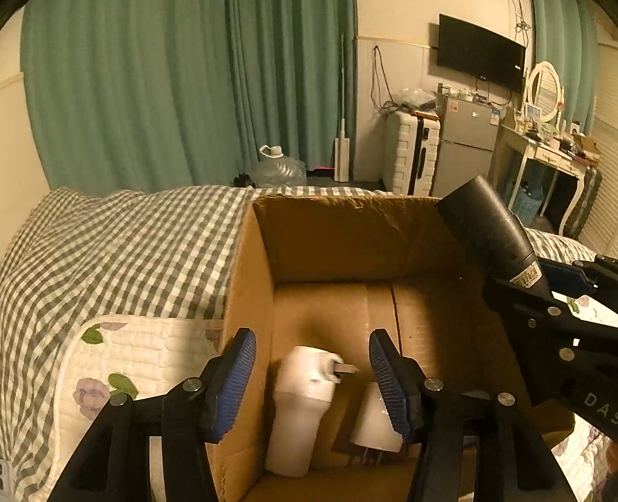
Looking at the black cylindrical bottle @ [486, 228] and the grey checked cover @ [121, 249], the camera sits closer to the black cylindrical bottle.
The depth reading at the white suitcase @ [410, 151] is 139.8 centimetres.
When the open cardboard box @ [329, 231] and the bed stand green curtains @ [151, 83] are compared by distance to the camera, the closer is the open cardboard box.
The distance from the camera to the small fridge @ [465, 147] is 133.2 centimetres.
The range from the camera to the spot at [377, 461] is 14.9 centimetres.
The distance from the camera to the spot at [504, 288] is 10.4 centimetres.
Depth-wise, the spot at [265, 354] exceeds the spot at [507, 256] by 7.9 centimetres.
